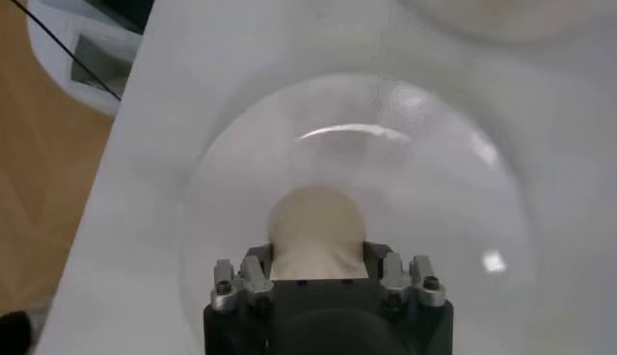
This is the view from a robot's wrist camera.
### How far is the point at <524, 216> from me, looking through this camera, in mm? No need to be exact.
Approx. 281 millimetres.

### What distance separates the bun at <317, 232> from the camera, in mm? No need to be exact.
Approx. 232 millimetres.

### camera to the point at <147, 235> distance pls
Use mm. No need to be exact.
Approx. 298 millimetres.

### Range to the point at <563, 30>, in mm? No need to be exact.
Approx. 316 millimetres.

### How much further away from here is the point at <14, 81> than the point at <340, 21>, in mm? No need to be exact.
Approx. 740 millimetres.

